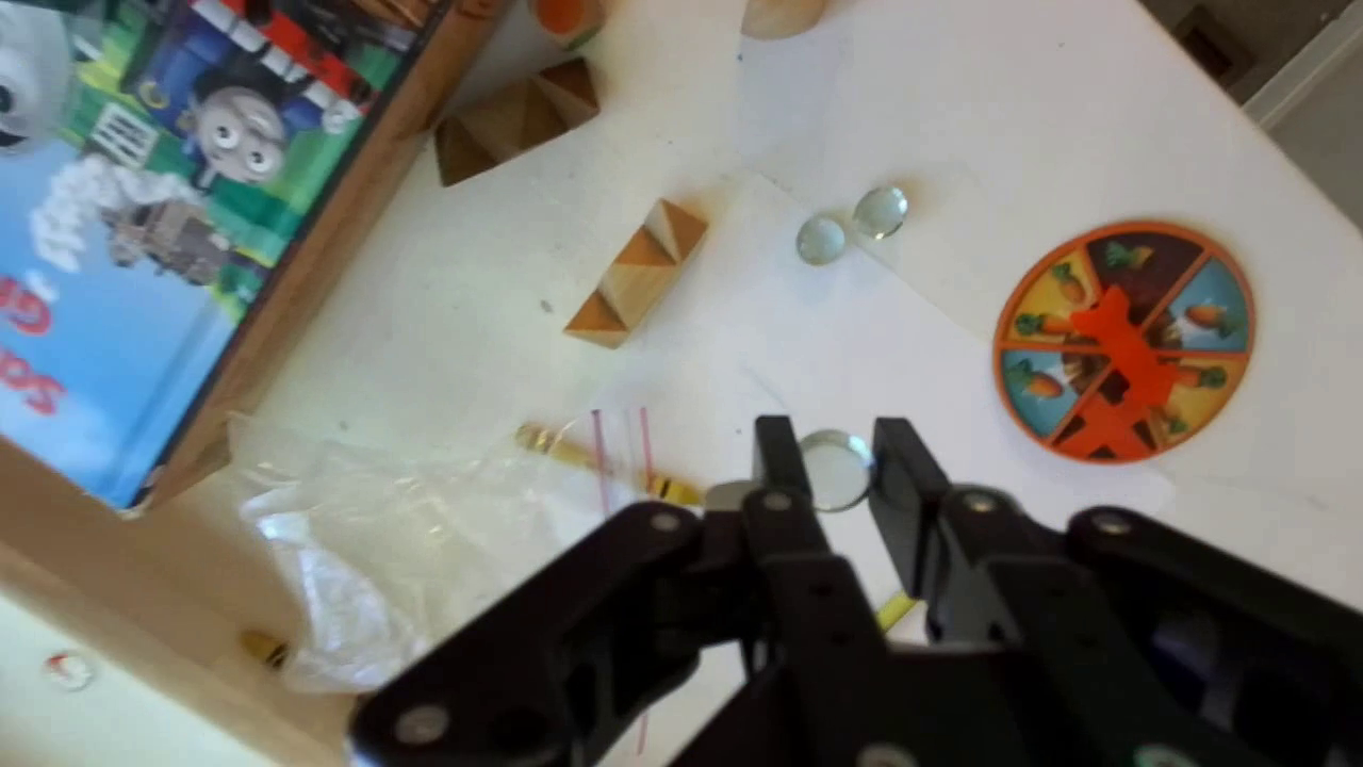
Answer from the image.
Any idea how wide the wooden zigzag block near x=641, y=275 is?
Roughly 0.9 inches.
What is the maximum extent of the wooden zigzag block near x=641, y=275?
Roughly 2.4 inches.
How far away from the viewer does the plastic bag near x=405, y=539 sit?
Roughly 11.2 inches.
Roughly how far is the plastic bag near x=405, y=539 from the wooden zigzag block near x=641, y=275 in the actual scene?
Roughly 5.1 inches.
